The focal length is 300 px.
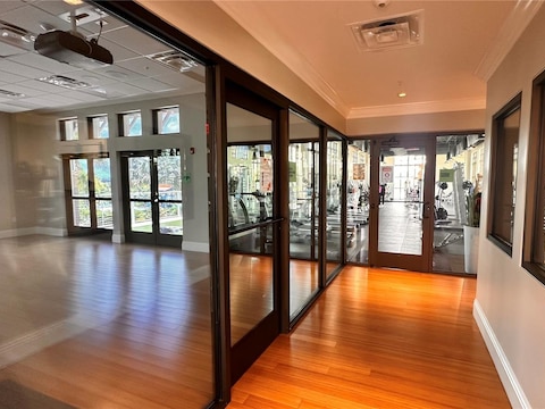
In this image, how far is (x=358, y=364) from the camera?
8.43ft

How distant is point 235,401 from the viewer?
7.36 feet

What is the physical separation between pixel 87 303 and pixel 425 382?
149 inches

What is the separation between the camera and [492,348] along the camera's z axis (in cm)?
250

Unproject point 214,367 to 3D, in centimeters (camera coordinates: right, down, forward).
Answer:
(-40, 116, 222)

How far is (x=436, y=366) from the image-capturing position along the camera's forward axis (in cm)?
245

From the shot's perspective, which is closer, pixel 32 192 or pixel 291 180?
pixel 291 180

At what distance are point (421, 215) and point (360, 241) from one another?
1416 mm

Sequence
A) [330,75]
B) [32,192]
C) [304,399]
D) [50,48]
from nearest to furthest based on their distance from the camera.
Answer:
[304,399]
[50,48]
[330,75]
[32,192]

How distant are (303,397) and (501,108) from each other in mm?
2971

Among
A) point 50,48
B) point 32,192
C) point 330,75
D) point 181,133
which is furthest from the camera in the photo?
point 181,133

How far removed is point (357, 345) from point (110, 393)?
81.2 inches

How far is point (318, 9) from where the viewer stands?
7.05 ft

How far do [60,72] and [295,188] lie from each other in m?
3.16

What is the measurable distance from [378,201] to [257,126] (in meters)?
3.30

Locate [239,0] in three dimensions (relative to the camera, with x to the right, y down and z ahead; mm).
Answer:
(-207, -1346, 2036)

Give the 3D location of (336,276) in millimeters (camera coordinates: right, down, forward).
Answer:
(1089, 1195, 4930)

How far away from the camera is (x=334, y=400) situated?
216 cm

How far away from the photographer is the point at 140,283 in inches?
180

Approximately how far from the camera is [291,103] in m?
3.00

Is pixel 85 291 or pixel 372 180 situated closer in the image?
pixel 85 291

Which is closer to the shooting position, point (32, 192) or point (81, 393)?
point (81, 393)

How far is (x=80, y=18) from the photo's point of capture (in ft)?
8.56
